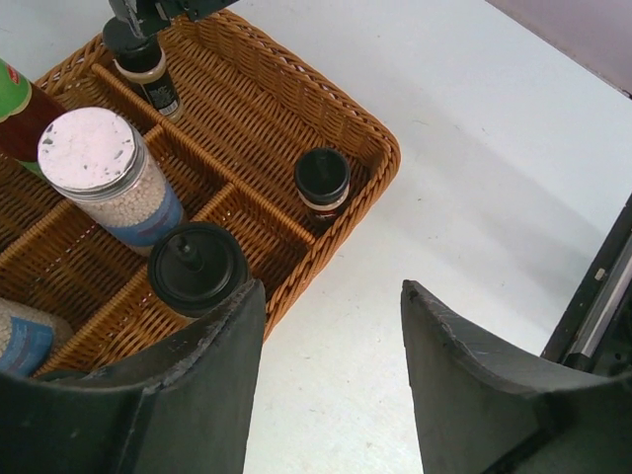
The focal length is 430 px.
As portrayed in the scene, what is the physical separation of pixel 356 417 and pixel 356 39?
15.98 inches

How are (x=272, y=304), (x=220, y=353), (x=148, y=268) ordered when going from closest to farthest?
(x=220, y=353), (x=148, y=268), (x=272, y=304)

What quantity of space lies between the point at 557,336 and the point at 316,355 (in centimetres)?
23.9

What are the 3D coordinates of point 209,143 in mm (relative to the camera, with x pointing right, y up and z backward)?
(-107, 94, -433)

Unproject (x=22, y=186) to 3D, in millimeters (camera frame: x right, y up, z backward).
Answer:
(-271, 47, -403)

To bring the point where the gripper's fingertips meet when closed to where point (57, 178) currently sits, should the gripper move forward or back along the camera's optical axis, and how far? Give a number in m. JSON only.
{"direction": "forward", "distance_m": 0.102}

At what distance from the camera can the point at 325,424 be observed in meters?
0.366

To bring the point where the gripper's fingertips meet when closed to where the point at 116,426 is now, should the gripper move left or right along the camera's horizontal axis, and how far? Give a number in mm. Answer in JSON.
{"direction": "left", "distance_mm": 30}

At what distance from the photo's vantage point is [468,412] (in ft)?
0.232

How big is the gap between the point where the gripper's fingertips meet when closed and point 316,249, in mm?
200

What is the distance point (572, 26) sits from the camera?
1.773 feet

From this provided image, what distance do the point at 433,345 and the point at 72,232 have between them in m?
0.364

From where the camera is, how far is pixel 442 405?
8.7 centimetres

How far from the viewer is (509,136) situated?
46.7cm

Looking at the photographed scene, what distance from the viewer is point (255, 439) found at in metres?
0.359

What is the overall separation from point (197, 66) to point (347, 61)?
16.3 cm

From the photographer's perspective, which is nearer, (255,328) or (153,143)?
(255,328)

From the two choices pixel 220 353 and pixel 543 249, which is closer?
pixel 220 353

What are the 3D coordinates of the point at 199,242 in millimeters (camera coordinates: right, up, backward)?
(-76, -4, -284)

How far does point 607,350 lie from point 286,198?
343mm

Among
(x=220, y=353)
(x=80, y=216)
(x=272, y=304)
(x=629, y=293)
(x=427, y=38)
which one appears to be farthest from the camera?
(x=427, y=38)

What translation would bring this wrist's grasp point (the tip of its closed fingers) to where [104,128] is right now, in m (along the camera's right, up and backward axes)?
(-0.134, 0.084, -0.113)

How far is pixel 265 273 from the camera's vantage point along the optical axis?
39.6 centimetres

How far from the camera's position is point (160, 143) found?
0.388 meters

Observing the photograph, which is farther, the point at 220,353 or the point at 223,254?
the point at 223,254

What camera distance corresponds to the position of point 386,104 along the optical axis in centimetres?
46.7

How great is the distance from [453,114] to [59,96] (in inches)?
15.46
